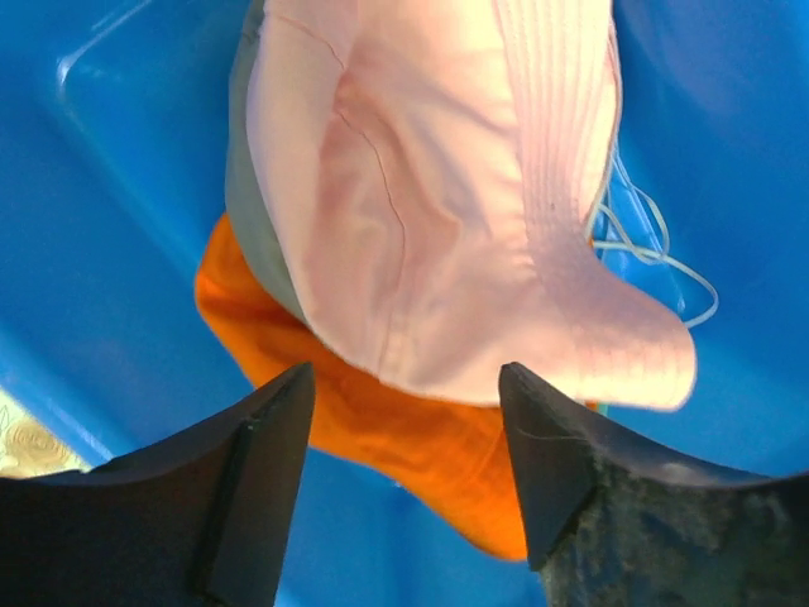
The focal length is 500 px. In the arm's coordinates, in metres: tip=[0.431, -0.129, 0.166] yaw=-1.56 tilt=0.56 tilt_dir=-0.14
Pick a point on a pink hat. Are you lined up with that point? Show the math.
Pink hat: at (431, 135)
Spot straight below the gripper: (397, 327)
Offset right in the picture ≈ 0.015 m
Offset up in the picture ≈ 0.068 m
Picture right, in the arm's axes = (cos(yaw), sin(yaw)) = (cos(-1.56), sin(-1.56)) = (0.011, -1.000)
Picture up, in the arm's axes = (-sin(yaw), cos(yaw)) = (1.000, 0.011)
Move = offset right × picture right + offset up × picture up = 0.015 × (0.011, -1.000) + 0.068 × (1.000, 0.011) = (0.068, -0.014) m
Goal = tip + move = (0.431, -0.129) + (0.068, -0.014) = (0.499, -0.143) m
Distance to move = √(0.068² + (-0.014)²) = 0.069 m
Lined up (within 0.02 m)? 0.069 ≥ 0.02, so no
